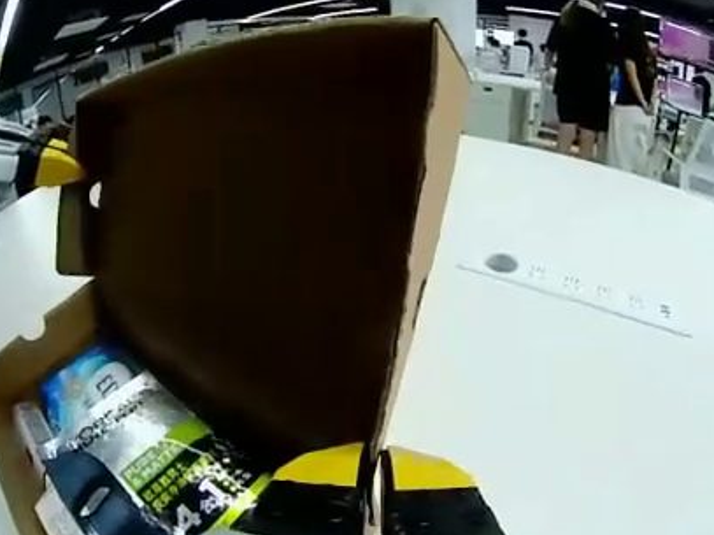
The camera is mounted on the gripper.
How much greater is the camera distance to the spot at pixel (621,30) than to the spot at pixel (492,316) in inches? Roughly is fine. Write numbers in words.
Fifty-one inches

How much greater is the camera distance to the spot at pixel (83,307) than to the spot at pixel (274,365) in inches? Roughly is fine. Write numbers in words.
Four inches

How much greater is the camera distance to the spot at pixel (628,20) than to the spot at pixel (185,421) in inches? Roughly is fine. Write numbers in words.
Fifty-four inches

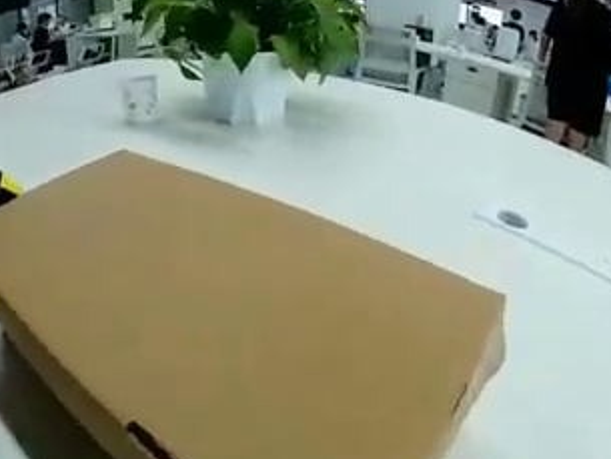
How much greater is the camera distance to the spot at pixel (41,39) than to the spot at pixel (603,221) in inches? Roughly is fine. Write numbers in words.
One hundred sixty-one inches

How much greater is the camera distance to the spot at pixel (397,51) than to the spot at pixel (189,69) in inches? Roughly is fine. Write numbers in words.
Ninety inches

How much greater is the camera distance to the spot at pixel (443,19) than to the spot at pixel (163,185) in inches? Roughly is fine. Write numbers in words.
One hundred seventy-seven inches

